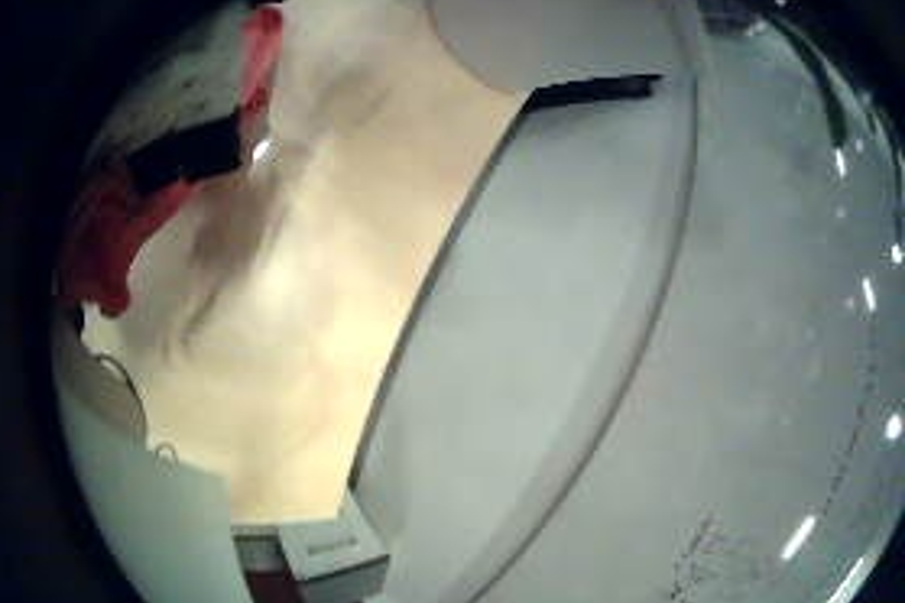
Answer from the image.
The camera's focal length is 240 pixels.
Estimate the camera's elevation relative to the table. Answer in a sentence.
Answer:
It's 20.3 centimetres up.
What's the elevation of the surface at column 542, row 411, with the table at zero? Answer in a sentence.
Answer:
It's 0.0 centimetres up.
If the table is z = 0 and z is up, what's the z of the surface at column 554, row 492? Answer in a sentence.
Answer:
It's 13.2 centimetres up.
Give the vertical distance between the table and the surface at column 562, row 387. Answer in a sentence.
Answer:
It's 2.2 centimetres up.
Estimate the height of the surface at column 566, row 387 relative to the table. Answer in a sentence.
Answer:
It's 3.1 centimetres up.
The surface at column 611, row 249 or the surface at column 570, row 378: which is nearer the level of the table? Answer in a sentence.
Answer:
The surface at column 611, row 249 is lower.
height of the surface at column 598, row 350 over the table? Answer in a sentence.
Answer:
It's 6.5 centimetres up.
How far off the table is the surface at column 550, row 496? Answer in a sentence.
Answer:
It's 12.9 centimetres up.
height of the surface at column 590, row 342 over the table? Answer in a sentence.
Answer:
It's 3.9 centimetres up.
